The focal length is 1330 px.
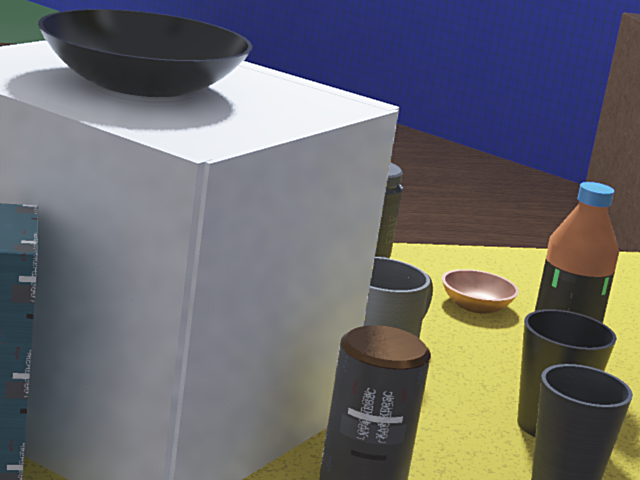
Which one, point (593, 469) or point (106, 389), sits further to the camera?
point (593, 469)

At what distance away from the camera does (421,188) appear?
14.623ft

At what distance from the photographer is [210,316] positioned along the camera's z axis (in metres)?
0.882

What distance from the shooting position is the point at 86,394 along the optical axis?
3.032 feet

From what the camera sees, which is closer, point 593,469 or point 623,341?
point 593,469

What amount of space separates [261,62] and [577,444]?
470.5 cm

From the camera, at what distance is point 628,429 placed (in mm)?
1153

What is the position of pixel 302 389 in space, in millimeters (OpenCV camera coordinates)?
(-14, 115, 1024)

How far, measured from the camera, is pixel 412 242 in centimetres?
394.6

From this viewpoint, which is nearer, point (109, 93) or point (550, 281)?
point (109, 93)

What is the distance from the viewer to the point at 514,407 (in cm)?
116.3

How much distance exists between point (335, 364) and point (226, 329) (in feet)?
0.579

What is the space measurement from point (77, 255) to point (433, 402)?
38.6 cm

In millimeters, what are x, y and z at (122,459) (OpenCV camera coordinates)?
(-137, 152, 919)

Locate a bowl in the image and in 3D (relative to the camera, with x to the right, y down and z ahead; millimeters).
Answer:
[479,290], at (167, 53, 1391)

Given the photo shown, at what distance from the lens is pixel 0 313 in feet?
2.748

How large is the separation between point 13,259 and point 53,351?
0.413 ft

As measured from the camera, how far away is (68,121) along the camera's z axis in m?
0.876
